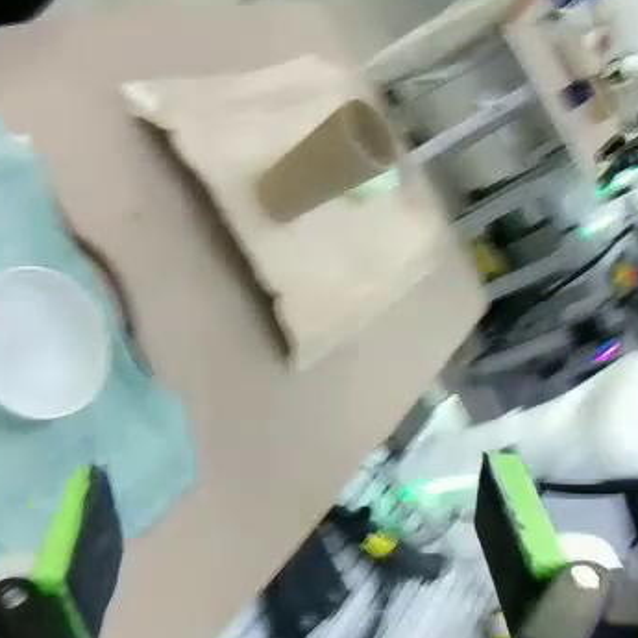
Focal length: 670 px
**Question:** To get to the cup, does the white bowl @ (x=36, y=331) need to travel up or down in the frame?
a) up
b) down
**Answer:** a)

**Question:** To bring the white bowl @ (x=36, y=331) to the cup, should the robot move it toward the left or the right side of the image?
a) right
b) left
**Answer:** a)

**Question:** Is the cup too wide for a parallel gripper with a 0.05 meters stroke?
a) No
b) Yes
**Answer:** b)

